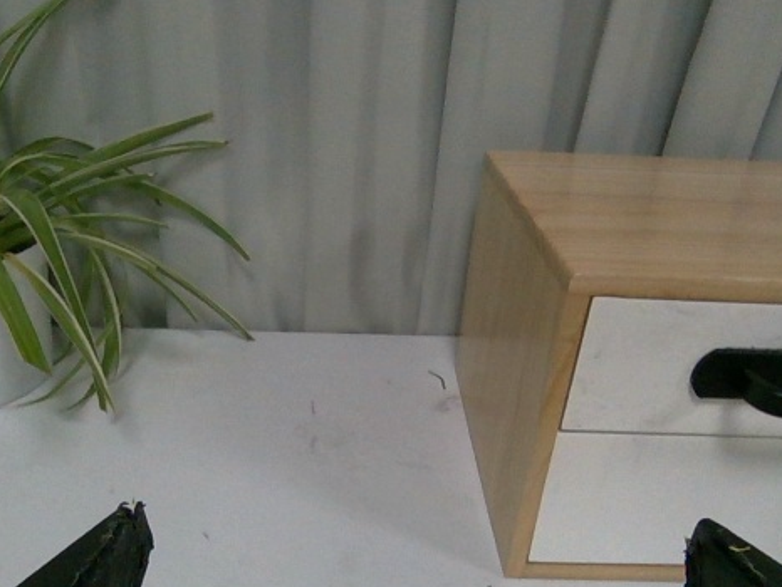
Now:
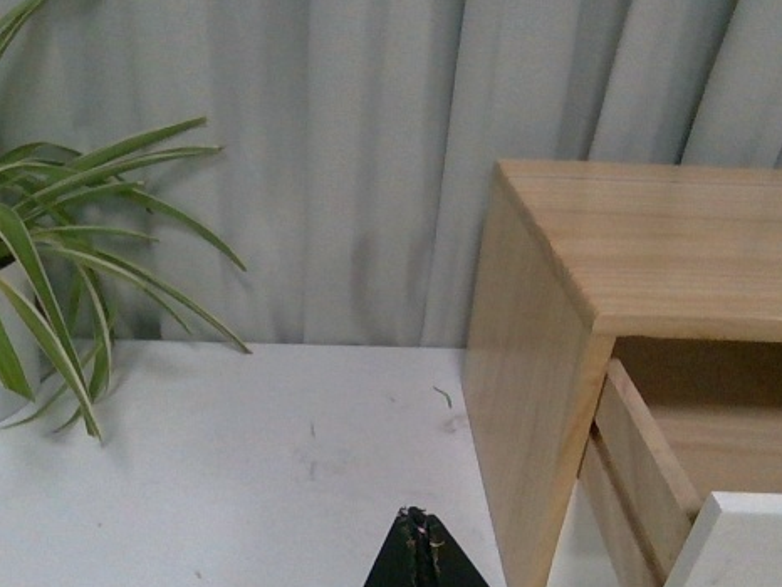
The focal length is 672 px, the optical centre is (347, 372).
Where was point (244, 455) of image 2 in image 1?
[248, 431]
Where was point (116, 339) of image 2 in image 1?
[125, 326]
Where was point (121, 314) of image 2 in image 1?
[130, 303]
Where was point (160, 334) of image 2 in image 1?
[166, 322]
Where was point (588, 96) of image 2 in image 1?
[572, 93]
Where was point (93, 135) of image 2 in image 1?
[105, 130]
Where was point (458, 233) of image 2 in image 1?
[452, 224]
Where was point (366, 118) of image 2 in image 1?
[364, 114]
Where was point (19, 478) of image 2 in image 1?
[34, 451]
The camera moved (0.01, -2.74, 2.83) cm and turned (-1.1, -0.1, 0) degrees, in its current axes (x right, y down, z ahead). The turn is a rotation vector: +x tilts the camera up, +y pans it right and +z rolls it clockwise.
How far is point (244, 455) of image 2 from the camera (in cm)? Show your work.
In image 1: (248, 431)
Lens distortion: small
With the camera's turn undone = (248, 431) rotated by (1.1, 0.1, 0) degrees = (249, 418)
Shift in y = 418 - 455 = -37 px
Pixels from centre = 418 - 372 = 46 px
Depth = (focal length * move down - pixels from centre * move ahead) / shift = (672 * (-2.74) - 46 * 2.83) / (-37) = (-1841.28 - 130.18) / (-37) = -1971.46 / (-37) = 53.3 cm
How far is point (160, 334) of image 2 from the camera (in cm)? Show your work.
In image 1: (166, 322)
Lens distortion: small
With the camera's turn undone = (166, 322) rotated by (1.1, 0.1, 0) degrees = (167, 309)
Shift in y = 309 - 334 = -25 px
Pixels from centre = 309 - 372 = -63 px
Depth = (focal length * move down - pixels from centre * move ahead) / shift = (672 * (-2.74) - (-63) * 2.83) / (-25) = (-1841.28 - (-178.29)) / (-25) = -1662.99 / (-25) = 66.5 cm
